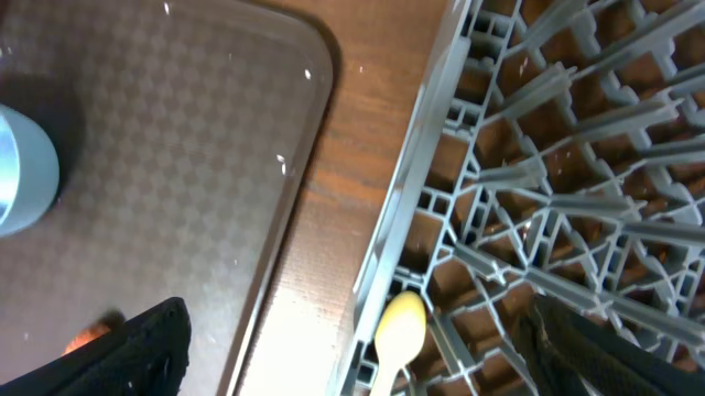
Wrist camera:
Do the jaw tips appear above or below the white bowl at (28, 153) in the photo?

In the photo, the jaw tips are below the white bowl at (28, 153).

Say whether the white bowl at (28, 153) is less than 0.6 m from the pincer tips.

yes

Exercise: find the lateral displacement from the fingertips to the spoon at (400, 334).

It comes to 3.4 cm right.

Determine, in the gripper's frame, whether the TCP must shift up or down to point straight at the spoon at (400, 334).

The gripper should go down.

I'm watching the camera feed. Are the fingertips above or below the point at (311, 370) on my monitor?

In the image, the fingertips are above the point at (311, 370).

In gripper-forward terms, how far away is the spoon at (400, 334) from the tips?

11.0 cm in the pointing direction.

